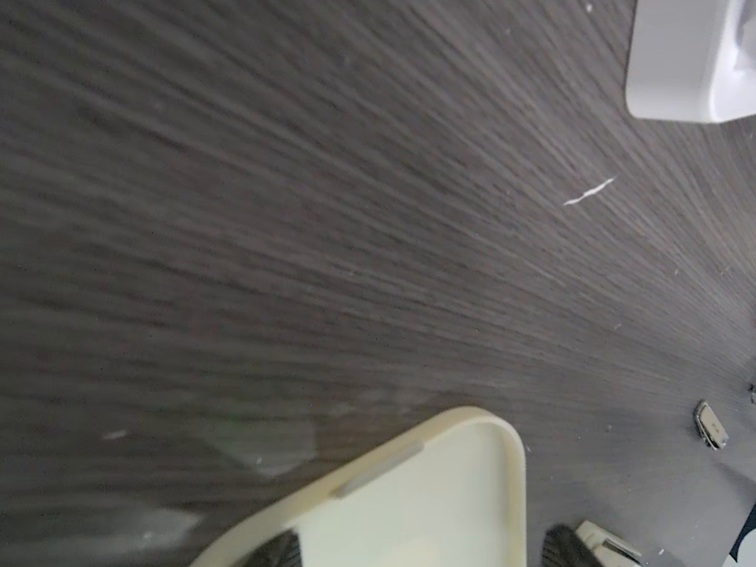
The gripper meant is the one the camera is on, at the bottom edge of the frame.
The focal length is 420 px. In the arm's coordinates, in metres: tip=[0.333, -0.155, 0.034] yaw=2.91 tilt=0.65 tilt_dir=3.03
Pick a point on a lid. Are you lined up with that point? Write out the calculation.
Lid: at (406, 538)
Going straight down, the gripper lands at: (374, 508)
Error right in the image ~ 0.010 m
Error up in the image ~ -0.015 m
Image right, in the arm's axes = (cos(yaw), sin(yaw)) = (cos(2.91), sin(2.91)) = (-0.973, 0.230)
Image up, in the arm's axes = (-sin(yaw), cos(yaw)) = (-0.230, -0.973)
Move = error right * image right + error up * image up = 0.010 * (-0.973, 0.230) + (-0.015) * (-0.230, -0.973) = (-0.006, 0.017) m
New position = tip + move = (0.333, -0.155) + (-0.006, 0.017) = (0.327, -0.138) m
Distance to move = sqrt((-0.006)**2 + 0.017**2) = 0.018 m
Lined up (within 0.02 m)? 0.018 < 0.02, so yes
